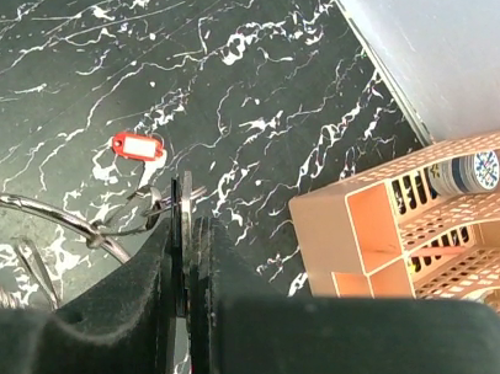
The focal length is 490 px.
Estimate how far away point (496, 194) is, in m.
0.637
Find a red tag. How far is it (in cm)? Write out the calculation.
Location: (133, 147)
Edge pixels: (111, 141), (161, 151)
Size in the image = √((161 − 111)² + (151 − 141)²) = 51 px
Real size ≈ 4.9 cm
Distance = focal length × real size ÷ size in the image = 490 × 4.9 ÷ 51 = 47.1 cm
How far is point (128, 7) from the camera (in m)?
0.470
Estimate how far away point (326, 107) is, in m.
0.592
